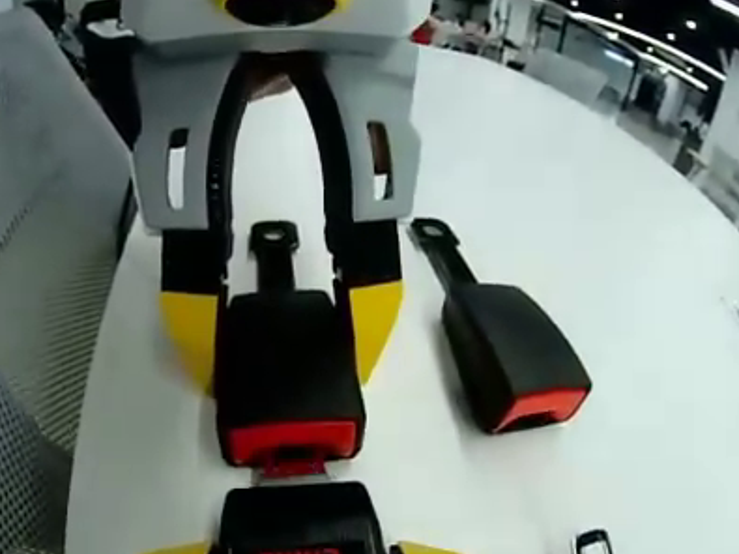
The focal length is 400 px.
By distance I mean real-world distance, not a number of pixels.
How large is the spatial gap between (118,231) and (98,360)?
0.12 meters

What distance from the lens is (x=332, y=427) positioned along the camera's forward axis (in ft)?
0.41

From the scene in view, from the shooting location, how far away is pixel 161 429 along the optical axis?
0.448 ft

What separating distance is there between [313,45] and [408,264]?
157mm

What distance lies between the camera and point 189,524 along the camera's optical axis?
0.361 feet

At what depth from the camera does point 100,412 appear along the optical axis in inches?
5.31

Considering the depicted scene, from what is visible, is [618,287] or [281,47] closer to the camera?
[281,47]

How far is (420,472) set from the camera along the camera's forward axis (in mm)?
145

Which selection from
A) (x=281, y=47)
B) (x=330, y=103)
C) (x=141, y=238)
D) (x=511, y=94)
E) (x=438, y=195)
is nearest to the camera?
(x=281, y=47)

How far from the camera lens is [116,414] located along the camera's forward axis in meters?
0.14

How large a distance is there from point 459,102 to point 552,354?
1.930ft

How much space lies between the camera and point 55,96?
0.19 meters

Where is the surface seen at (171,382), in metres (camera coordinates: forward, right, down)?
(0.154, -0.087, 0.045)

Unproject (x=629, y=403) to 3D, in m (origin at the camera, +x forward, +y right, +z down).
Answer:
(0.194, 0.161, 0.064)

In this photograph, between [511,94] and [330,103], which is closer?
[330,103]

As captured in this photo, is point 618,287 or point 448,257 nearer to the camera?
point 448,257

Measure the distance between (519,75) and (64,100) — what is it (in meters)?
1.49

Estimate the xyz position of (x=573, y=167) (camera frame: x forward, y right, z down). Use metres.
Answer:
(0.499, 0.292, -0.165)

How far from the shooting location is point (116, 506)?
0.11 m

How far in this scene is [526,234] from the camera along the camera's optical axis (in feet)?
1.01

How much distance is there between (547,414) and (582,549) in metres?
0.07

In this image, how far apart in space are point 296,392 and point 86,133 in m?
0.25

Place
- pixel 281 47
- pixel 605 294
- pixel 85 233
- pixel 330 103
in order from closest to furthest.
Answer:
pixel 281 47 < pixel 330 103 < pixel 85 233 < pixel 605 294
